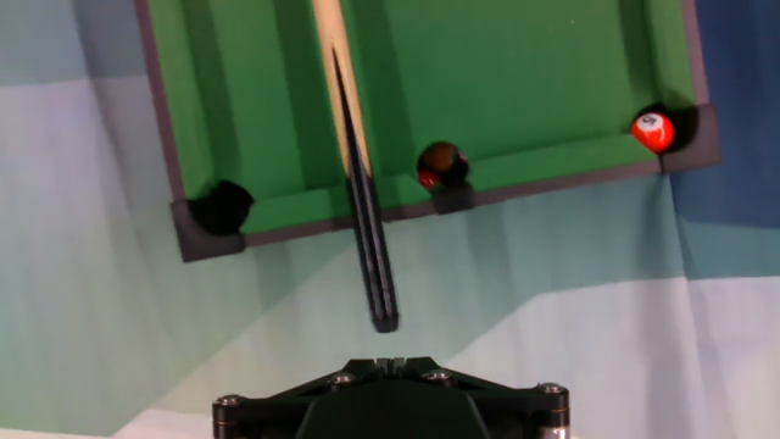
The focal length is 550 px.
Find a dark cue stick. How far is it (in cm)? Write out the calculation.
Position in the image: (369, 231)
Edge pixels: (336, 54), (388, 332)
Apparent span = √((388 − 336)² + (332 − 54)²) = 283 px
Real span ≈ 17.2 cm
Distance = focal length × real span ÷ apparent span = 550 × 17.2 ÷ 283 = 33.4 cm
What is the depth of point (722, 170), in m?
0.430
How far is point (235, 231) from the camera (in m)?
0.349
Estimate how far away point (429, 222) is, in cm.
42.4
